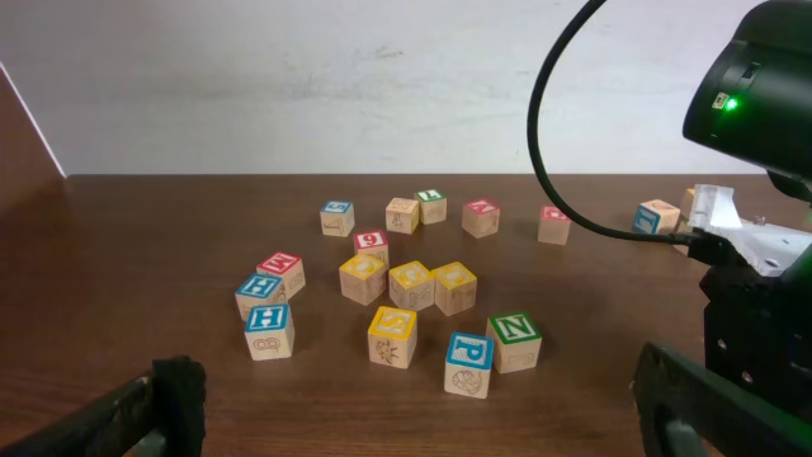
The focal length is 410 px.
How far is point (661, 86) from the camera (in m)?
0.551
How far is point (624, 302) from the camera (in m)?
0.368
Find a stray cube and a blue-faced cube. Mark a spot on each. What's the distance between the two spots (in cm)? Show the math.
Stray cube: pixel (470, 359), depth ~ 27.7 cm
Blue-faced cube: pixel (269, 324), depth ~ 30.6 cm
Offset in the image plane ~ 14.6 cm
Depth offset = 30.6 - 27.7 = 2.9 cm
Total distance = sqrt(offset in the image plane**2 + depth offset**2) = sqrt(14.6**2 + 2.9**2) = 14.9 cm
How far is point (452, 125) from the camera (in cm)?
58.9
